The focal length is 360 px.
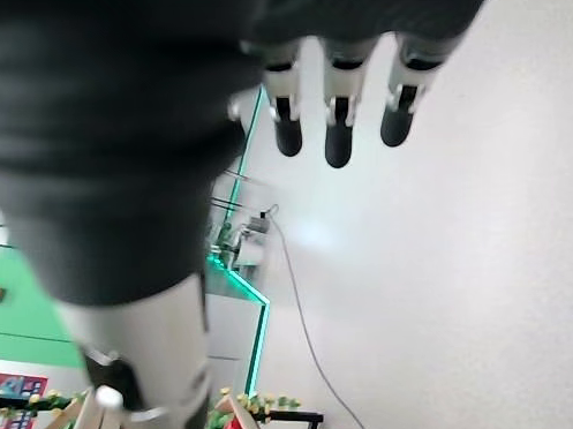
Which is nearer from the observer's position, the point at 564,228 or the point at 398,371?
the point at 564,228

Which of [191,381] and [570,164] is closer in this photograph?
[191,381]

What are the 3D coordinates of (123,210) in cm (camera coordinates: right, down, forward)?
(-3.0, -0.1, 6.9)

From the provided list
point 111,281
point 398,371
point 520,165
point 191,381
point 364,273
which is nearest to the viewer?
point 111,281

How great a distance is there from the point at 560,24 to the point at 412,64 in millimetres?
1177

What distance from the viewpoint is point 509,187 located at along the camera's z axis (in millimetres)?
981

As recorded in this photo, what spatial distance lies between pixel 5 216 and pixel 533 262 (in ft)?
3.33

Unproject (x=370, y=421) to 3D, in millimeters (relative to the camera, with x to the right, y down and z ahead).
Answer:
(287, 706, 1197)

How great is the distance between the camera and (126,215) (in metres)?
0.07

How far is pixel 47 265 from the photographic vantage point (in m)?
0.08

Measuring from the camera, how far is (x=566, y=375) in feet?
2.35

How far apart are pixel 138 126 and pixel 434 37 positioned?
0.08 m

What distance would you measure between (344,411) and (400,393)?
1.127 feet

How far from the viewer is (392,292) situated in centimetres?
129.7

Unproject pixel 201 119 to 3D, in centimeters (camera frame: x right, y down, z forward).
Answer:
(-1.6, -1.7, 6.9)

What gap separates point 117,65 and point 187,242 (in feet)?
0.12

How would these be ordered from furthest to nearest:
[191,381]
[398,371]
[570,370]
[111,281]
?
[398,371] → [570,370] → [191,381] → [111,281]

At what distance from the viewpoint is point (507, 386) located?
2.662 ft

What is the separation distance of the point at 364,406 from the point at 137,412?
4.412ft

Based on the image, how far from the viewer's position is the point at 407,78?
0.14 m

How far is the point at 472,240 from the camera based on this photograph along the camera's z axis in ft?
3.40

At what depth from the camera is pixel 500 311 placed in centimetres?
88.3

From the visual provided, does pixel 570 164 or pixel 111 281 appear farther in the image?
pixel 570 164
